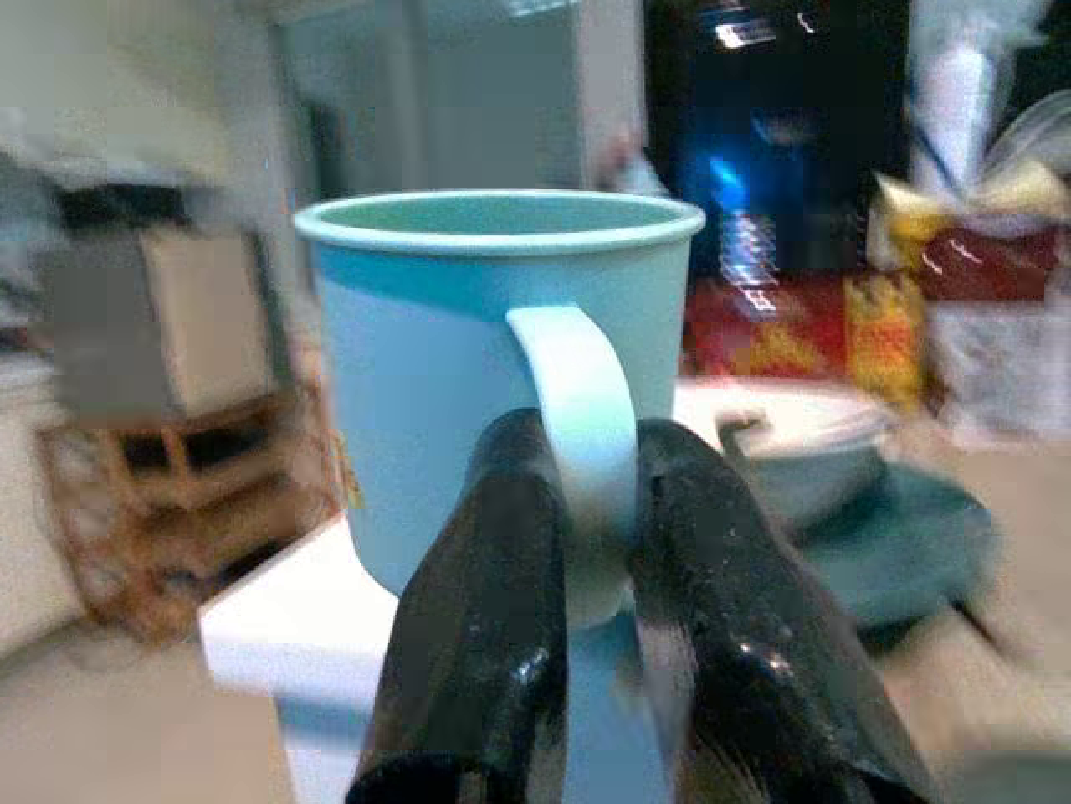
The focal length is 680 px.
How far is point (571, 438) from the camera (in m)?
0.084
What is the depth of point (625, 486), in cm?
8.4
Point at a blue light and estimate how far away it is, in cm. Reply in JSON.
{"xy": [730, 191], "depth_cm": 79.9}
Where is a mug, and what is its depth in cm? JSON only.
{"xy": [477, 305], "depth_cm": 10.7}
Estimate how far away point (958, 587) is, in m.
0.268
